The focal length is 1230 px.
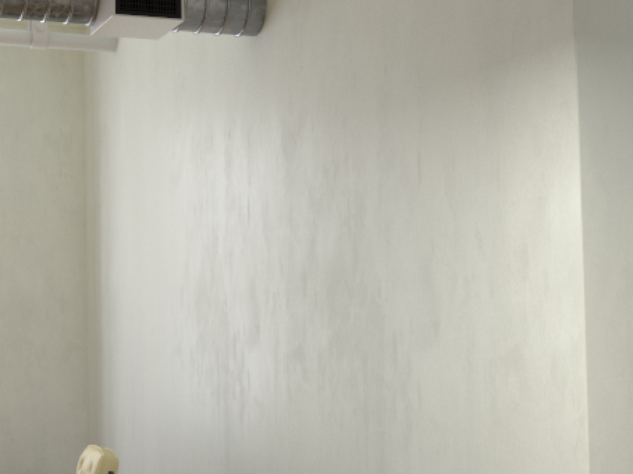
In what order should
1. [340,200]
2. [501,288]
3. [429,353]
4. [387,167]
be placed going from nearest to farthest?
[501,288], [429,353], [387,167], [340,200]

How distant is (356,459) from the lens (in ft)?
19.9

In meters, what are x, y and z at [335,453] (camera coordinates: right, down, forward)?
(0.09, 1.10, 6.27)

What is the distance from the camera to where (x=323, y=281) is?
6.44 meters

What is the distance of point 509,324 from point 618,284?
1.65 ft

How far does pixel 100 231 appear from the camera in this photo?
1035cm

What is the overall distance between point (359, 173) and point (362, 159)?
2.8 inches

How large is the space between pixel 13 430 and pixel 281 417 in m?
4.29

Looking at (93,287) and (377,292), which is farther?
(93,287)

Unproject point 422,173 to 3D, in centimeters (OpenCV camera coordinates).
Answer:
(46, -28, 555)

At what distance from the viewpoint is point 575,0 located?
4.60 meters

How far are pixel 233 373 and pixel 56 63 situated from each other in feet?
14.4

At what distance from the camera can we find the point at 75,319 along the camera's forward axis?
10.7 meters

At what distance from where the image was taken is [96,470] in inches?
287

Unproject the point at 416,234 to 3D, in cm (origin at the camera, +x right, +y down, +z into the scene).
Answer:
(44, -1, 558)

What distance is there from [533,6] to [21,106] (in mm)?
6742

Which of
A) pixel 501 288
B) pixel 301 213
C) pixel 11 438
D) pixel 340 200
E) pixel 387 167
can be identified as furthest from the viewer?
pixel 11 438

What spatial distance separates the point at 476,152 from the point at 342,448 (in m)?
1.83

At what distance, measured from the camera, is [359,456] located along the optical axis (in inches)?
238

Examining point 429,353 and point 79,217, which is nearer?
point 429,353

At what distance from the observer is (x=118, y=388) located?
32.2 ft

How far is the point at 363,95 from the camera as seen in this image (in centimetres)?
606

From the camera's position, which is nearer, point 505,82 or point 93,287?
point 505,82
